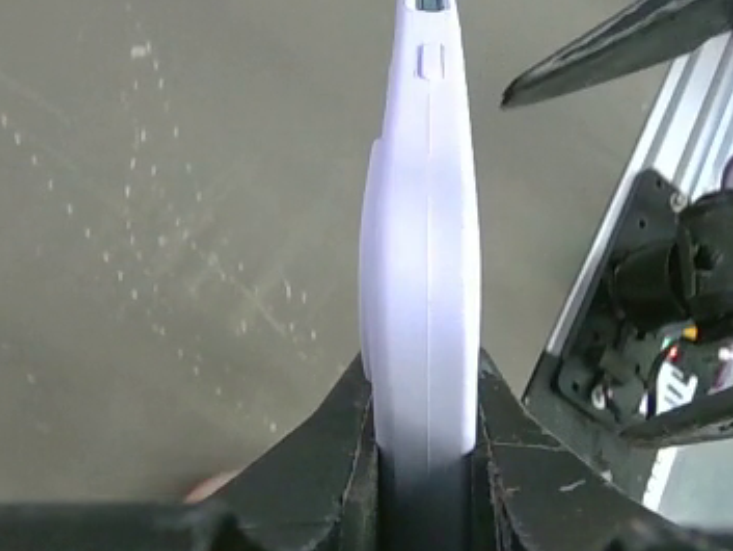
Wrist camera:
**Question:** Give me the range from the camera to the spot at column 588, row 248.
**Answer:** About 57.5cm

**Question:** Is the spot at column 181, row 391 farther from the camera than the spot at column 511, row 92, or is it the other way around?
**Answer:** The spot at column 181, row 391

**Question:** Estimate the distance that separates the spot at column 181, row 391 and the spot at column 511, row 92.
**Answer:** About 28.4cm

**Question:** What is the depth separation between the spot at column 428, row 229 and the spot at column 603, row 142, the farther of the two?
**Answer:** About 51.4cm

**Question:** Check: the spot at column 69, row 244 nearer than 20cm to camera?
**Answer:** No

